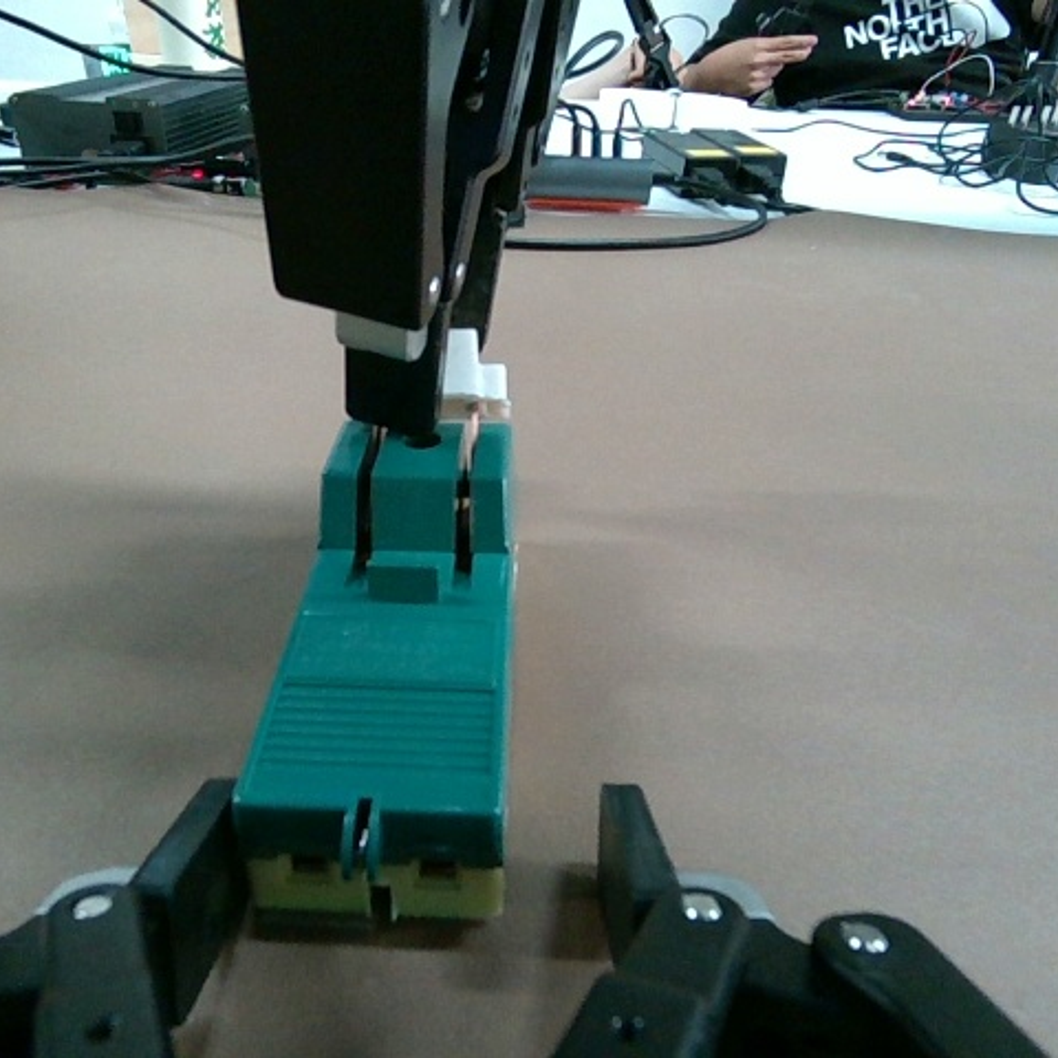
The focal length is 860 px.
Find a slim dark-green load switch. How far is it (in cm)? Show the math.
Position in the image: (391, 715)
Edges: (284, 646), (511, 654)
Size in pixels = √((511 - 284)² + (654 - 646)²) = 227 px
Physical size ≈ 4.3 cm
Depth = focal length × physical size / size in pixels = 860 × 4.3 / 227 = 16.3 cm
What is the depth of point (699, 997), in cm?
8.9
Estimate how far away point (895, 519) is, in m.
0.260
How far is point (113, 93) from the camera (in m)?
0.642
